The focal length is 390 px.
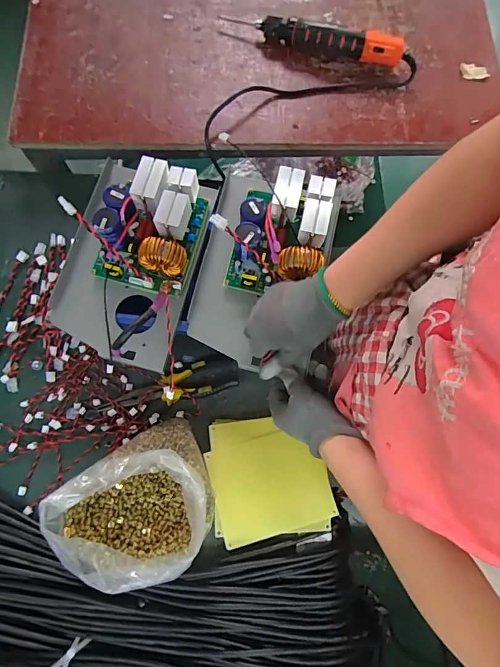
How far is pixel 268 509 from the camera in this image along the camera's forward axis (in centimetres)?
52.1

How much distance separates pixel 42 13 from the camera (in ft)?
2.135

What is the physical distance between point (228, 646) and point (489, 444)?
1.486ft

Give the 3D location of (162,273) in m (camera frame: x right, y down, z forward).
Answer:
(-0.116, -0.078, 0.512)

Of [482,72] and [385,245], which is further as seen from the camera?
[482,72]

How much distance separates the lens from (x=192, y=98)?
0.626 metres

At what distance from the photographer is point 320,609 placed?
498mm

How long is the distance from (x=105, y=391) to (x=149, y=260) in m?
0.216

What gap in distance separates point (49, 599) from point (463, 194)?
64.2 cm

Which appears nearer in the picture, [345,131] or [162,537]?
[162,537]

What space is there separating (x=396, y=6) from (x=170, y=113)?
1.502 ft

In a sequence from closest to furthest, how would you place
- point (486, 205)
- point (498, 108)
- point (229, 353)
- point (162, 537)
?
point (486, 205) → point (162, 537) → point (229, 353) → point (498, 108)

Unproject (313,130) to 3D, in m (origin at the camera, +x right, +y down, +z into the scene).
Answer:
(0.101, -0.322, 0.617)

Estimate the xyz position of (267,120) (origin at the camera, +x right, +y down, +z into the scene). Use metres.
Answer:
(0.028, -0.336, 0.614)

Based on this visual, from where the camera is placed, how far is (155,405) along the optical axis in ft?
1.842

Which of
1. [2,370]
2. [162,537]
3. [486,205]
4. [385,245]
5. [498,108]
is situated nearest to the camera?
[486,205]

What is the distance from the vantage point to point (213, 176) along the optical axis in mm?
666

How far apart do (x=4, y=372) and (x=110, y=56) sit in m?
0.531

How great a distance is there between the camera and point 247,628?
0.475 meters

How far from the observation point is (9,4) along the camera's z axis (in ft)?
5.476

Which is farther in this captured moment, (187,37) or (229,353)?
(187,37)

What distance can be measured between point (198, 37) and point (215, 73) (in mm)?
83

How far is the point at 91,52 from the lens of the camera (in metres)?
0.635
